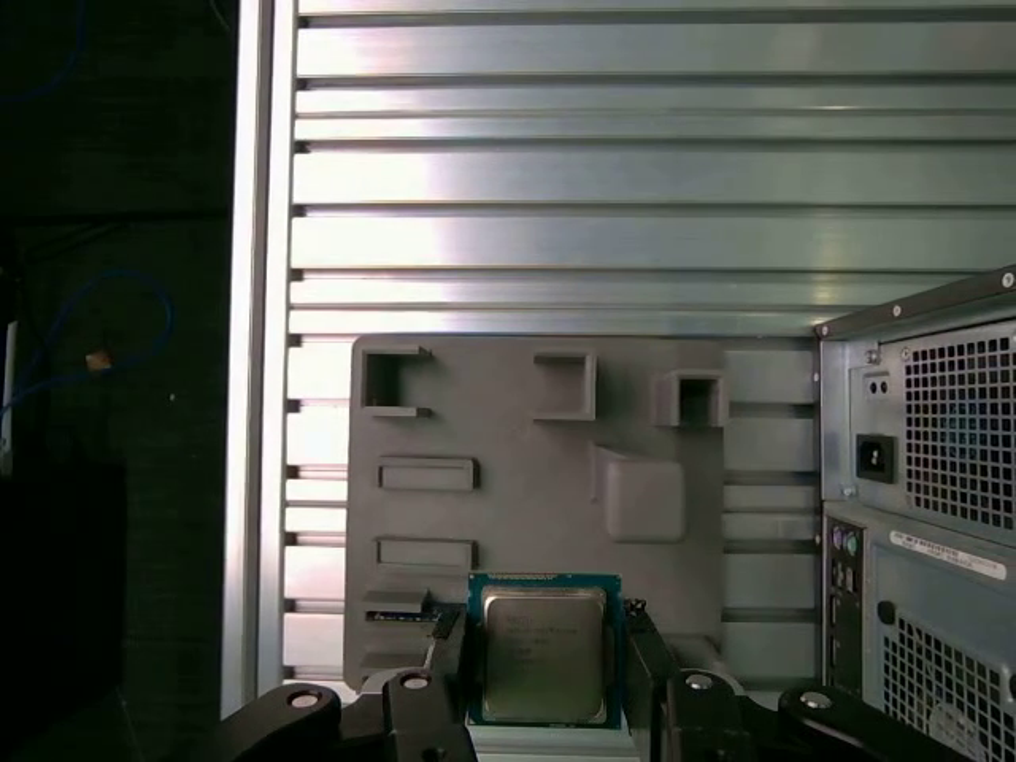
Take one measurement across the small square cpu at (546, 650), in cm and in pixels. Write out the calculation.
Physical size ≈ 3.4 cm
Endpoints: (546, 575), (546, 724)
Apparent size = 724 - 575 = 149 px
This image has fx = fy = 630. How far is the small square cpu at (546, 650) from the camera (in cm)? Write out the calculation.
Distance = focal length * physical size / apparent size = 630 * 3.4 / 149 = 14.4 cm
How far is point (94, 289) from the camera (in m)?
1.26
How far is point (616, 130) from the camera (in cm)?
37.8
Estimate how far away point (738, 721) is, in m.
0.10
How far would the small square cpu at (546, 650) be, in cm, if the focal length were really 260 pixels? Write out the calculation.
Distance = focal length * physical size / apparent size = 260 * 3.4 / 149 = 5.9 cm
